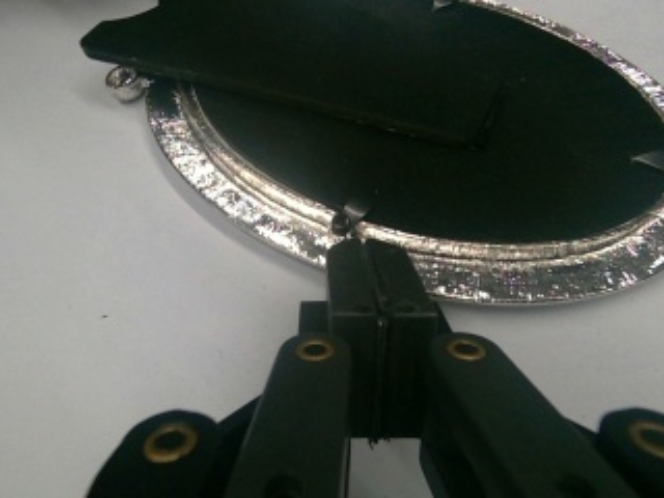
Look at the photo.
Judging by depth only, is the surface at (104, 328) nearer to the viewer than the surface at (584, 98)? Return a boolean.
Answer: true
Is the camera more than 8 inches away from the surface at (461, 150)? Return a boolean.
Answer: false
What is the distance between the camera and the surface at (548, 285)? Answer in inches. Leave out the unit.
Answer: 4.4
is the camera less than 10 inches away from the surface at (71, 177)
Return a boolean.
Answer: true
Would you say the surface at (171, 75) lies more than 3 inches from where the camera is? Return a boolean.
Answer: true
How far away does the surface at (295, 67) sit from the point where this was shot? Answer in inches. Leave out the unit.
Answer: 5.6
